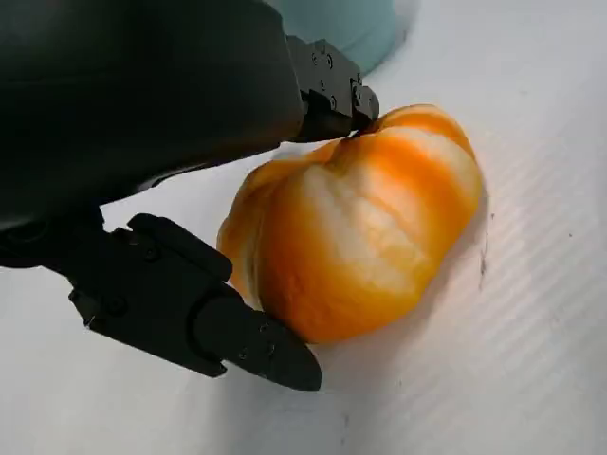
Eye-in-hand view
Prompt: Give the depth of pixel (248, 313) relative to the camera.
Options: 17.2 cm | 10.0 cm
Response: 10.0 cm

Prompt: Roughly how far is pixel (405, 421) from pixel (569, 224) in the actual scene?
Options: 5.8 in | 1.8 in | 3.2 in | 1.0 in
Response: 3.2 in

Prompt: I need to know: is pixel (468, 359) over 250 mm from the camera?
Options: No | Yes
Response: No

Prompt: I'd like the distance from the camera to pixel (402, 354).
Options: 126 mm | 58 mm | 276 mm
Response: 126 mm

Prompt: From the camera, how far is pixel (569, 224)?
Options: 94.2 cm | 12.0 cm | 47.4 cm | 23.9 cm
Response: 12.0 cm

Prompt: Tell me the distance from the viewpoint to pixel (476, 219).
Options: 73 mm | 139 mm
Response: 139 mm

